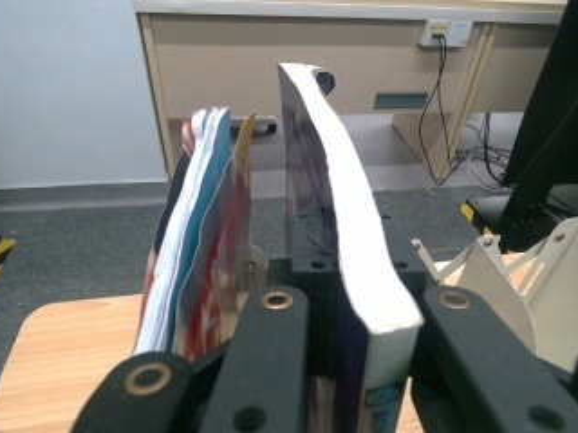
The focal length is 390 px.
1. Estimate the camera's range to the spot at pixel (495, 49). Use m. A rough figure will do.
1.4 m
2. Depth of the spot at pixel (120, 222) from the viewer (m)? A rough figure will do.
1.5 m
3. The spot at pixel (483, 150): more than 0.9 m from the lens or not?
yes
